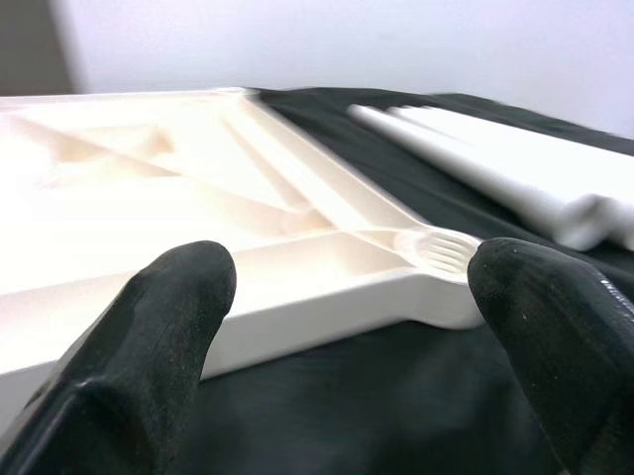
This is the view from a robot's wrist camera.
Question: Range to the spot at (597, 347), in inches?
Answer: The camera sees the spot at (597, 347) at a depth of 2.4 inches.

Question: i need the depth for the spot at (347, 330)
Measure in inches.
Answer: The spot at (347, 330) lies at roughly 7.5 inches from the camera.

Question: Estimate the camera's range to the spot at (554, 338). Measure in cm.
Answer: The distance from the camera to the spot at (554, 338) is 7.0 centimetres.

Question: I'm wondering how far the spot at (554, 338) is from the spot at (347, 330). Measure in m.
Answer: The Euclidean distance from the spot at (347, 330) to the spot at (554, 338) measures 0.127 metres.

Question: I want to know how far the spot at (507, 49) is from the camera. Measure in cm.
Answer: From the viewpoint of this photo, the spot at (507, 49) is 82.8 centimetres away.

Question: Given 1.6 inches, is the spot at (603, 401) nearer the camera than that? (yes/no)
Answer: No.

